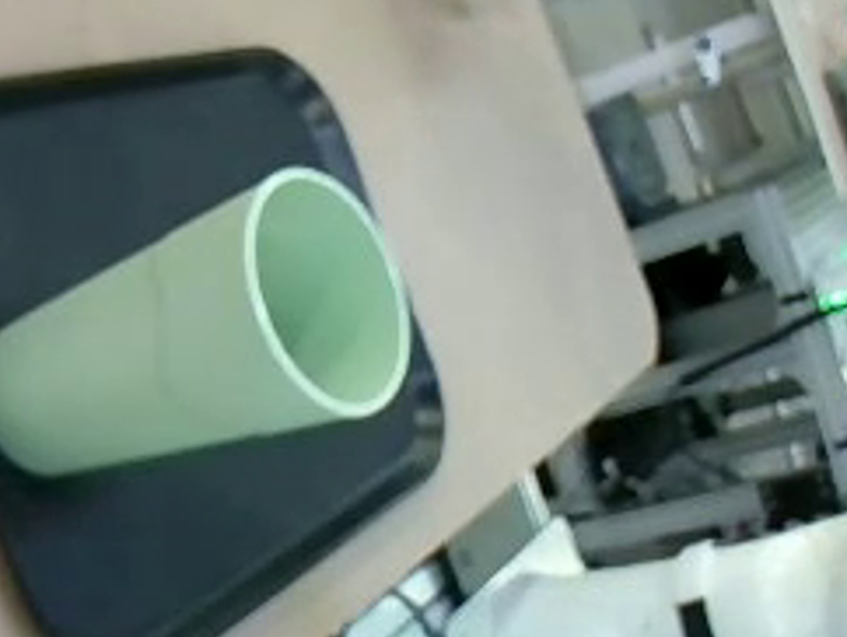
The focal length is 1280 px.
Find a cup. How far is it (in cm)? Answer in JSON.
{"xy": [253, 320], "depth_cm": 39.4}
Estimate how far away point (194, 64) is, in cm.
64.5
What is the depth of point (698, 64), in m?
2.066
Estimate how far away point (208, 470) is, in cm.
59.7
